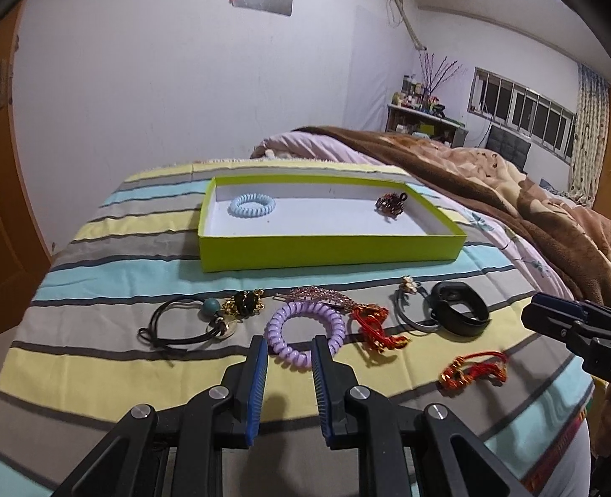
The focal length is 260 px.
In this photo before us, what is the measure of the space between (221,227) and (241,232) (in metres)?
0.03

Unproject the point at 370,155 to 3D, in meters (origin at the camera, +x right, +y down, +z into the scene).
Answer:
(0.195, -0.279, 0.721)

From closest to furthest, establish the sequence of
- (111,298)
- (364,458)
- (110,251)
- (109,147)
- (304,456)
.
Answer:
(364,458) → (304,456) → (111,298) → (110,251) → (109,147)

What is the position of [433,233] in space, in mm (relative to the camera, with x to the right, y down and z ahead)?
(169, -23, 313)

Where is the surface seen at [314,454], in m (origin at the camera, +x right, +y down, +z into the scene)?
(0.006, 0.104, 0.101)

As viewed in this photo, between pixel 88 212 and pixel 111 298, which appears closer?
pixel 111 298

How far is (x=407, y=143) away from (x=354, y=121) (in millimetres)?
1135

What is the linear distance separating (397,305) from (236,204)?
21.2cm

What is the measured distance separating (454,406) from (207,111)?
1.43 meters

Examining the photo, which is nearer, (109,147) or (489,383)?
(489,383)

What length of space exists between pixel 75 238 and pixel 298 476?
342 millimetres

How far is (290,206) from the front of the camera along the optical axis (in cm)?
32.2

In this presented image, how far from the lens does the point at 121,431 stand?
4.5 centimetres

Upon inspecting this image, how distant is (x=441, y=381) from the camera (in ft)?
0.46

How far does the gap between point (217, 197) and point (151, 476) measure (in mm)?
315

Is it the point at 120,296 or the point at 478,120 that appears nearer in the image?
the point at 120,296

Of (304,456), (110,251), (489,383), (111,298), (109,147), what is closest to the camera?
(304,456)

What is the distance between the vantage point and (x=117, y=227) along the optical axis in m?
0.25

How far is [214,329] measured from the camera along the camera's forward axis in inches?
6.15

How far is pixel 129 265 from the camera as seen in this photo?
0.20 metres

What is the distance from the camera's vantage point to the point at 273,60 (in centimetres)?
121.1

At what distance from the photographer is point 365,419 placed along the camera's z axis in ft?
0.20

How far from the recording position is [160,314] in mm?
163
